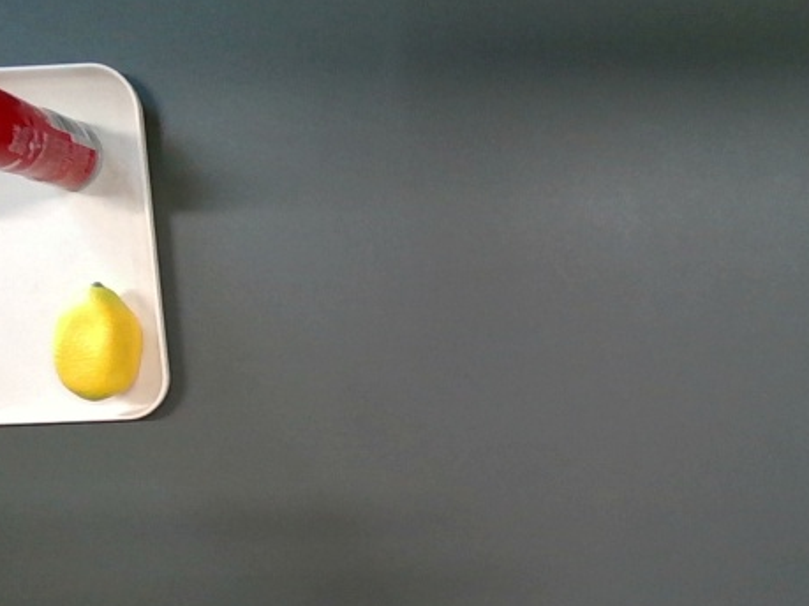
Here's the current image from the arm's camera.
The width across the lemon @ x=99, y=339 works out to 7.0 cm.
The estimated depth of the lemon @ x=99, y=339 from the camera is 48.7 cm.
